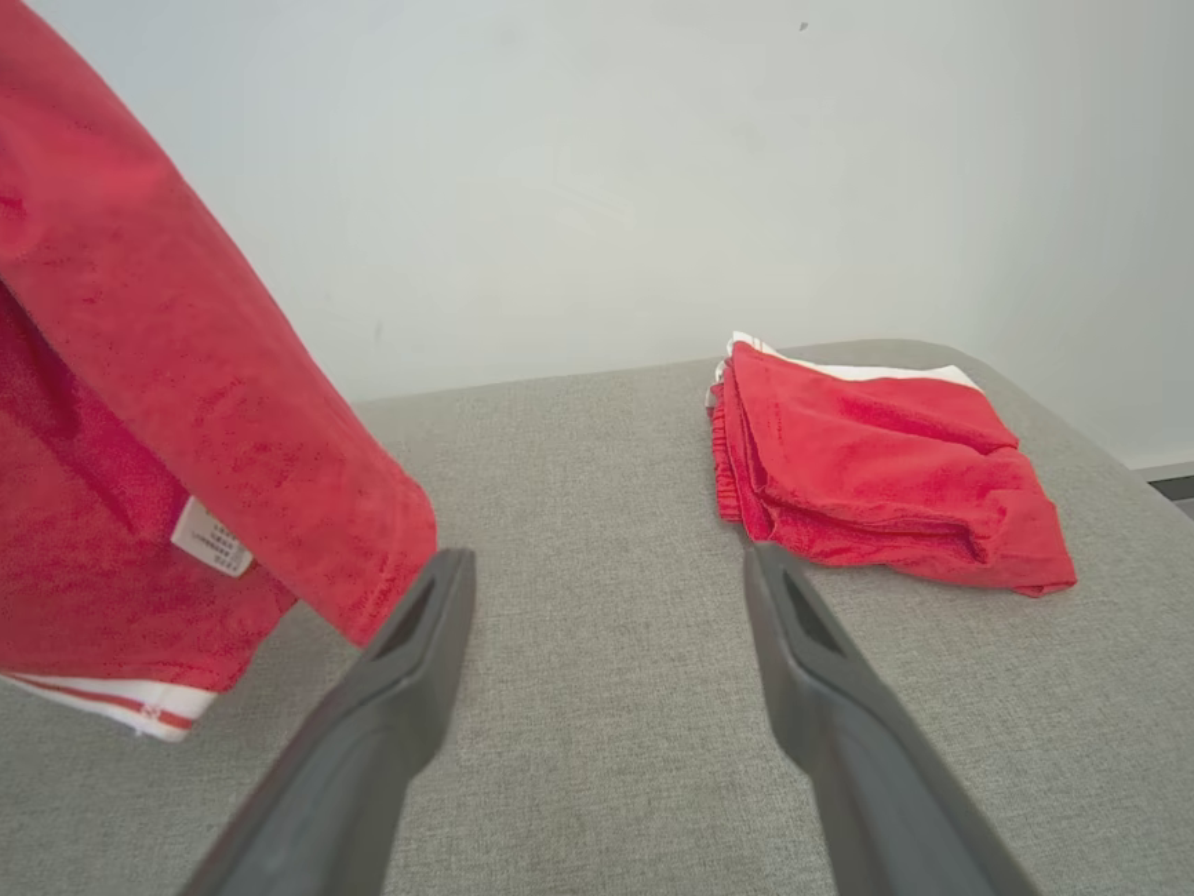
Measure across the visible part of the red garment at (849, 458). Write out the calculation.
Physical span ≈ 15.1 cm
Edge pixels: (714, 438), (1039, 488)
Span in the image = √((1039 - 714)² + (488 - 438)²) = 329 px
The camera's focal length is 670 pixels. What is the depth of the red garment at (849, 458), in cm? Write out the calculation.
Depth = focal length · physical span / span in the image = 670 · 15.1 / 329 = 30.8 cm
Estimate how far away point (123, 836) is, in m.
0.226
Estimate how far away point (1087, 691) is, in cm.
25.5
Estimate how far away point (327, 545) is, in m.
0.197
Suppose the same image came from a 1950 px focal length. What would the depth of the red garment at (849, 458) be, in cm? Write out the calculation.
Depth = focal length · physical span / span in the image = 1950 · 15.1 / 329 = 89.5 cm
